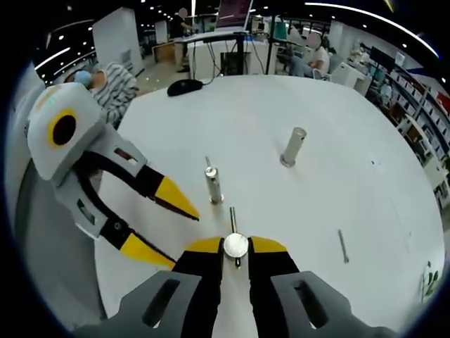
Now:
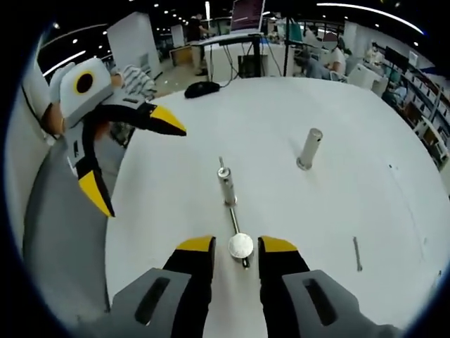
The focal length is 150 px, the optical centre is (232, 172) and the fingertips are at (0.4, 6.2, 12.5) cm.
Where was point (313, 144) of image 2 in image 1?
[296, 142]
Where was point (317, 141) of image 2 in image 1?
[301, 140]
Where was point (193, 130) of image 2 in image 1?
[177, 129]
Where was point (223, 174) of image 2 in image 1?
[210, 173]
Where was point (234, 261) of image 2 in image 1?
[228, 260]
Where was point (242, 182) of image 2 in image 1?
[228, 180]
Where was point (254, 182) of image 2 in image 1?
[239, 180]
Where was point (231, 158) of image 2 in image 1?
[216, 156]
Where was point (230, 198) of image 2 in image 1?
[217, 196]
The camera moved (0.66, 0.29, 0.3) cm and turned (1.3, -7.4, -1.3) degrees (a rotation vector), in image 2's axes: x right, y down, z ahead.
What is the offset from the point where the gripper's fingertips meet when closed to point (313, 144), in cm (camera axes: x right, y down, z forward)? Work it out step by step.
Match in image 1: (296, 142)
Lens distortion: too large to triangulate
Estimated depth ≈ 17.4 cm
Right of the camera ≈ 10.6 cm
Down from the camera ≈ -3.6 cm
From the fingertips = (right, down, depth) − fingertips = (10.6, -3.6, 17.4) − (0.4, 6.2, 12.5) = (10.2, -9.8, 4.9) cm
Would the fingertips close on that exact spot? no
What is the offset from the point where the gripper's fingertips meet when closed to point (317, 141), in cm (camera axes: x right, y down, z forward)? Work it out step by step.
Match in image 1: (301, 140)
Lens distortion: too large to triangulate
Estimated depth ≈ 16.8 cm
Right of the camera ≈ 11.0 cm
Down from the camera ≈ -3.9 cm
From the fingertips = (right, down, depth) − fingertips = (11.0, -3.9, 16.8) − (0.4, 6.2, 12.5) = (10.6, -10.1, 4.3) cm
Would the fingertips close on that exact spot? no
